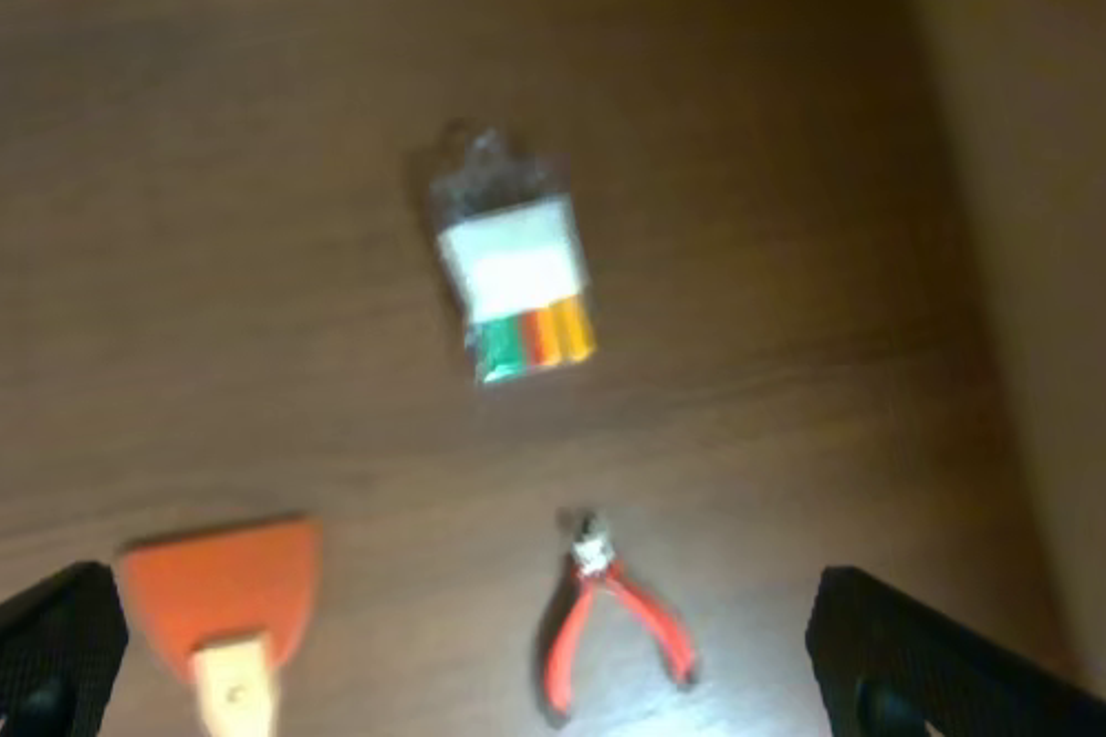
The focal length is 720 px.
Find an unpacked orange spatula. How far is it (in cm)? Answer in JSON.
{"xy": [222, 585], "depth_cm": 36.6}
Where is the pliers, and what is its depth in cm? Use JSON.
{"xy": [593, 567], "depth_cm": 38.2}
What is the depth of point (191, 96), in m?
0.39
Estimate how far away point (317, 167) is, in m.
0.40
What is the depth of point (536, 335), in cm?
37.7
